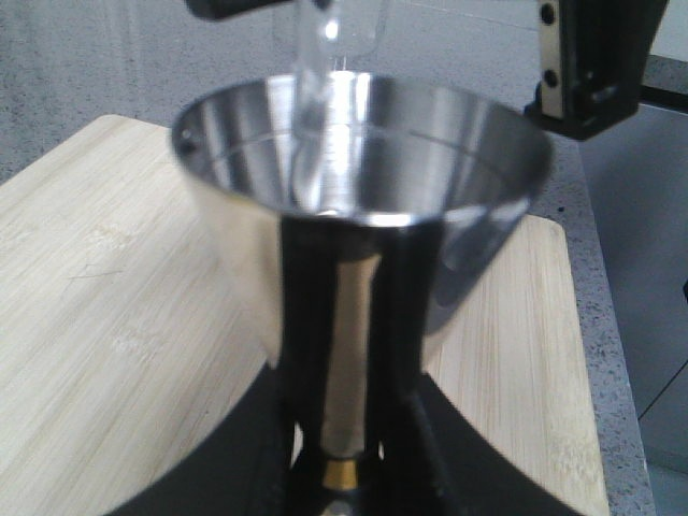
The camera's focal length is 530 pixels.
When the spot at pixel <196, 256> and the spot at pixel <482, 406> are compared by camera distance, the farther is the spot at pixel <196, 256>.
Seen from the camera, the steel jigger located at <355, 194> lies at a depth of 0.089 m.
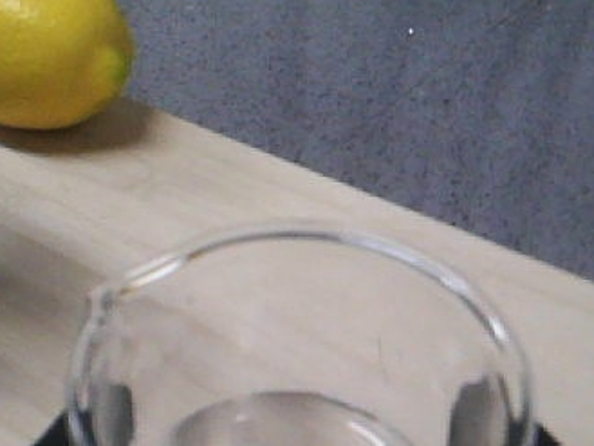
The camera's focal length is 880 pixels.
When the spot at pixel <316, 185> and the spot at pixel <141, 360> are compared by camera distance, the farther is the spot at pixel <316, 185>.
Seen from the camera, the spot at pixel <208, 387> lies at a depth of 0.122 m.
